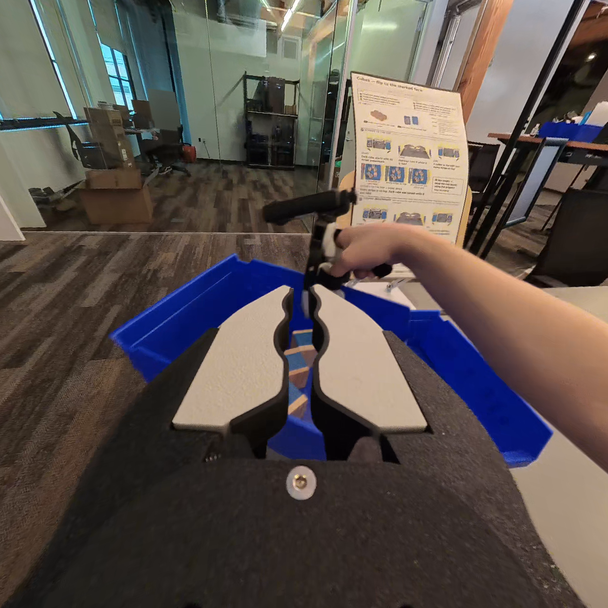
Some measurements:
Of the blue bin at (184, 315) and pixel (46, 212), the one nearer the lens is the blue bin at (184, 315).
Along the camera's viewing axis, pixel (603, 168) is 2.42 m out.
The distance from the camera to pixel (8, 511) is 0.85 m.
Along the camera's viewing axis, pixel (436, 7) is 3.00 m out.
